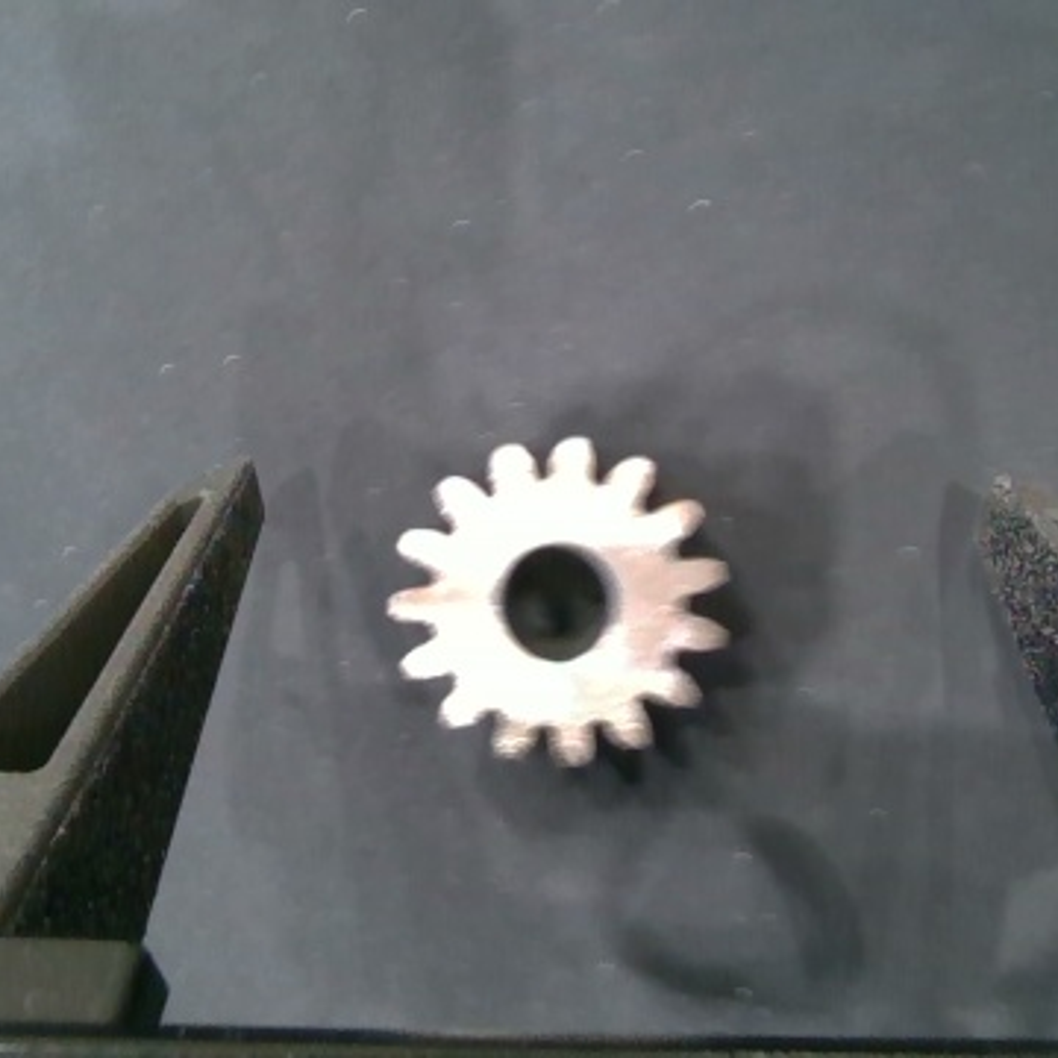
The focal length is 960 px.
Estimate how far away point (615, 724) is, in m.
0.124
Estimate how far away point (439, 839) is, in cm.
15.2
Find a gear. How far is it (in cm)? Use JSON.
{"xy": [603, 633], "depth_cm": 12.4}
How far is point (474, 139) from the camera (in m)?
0.143
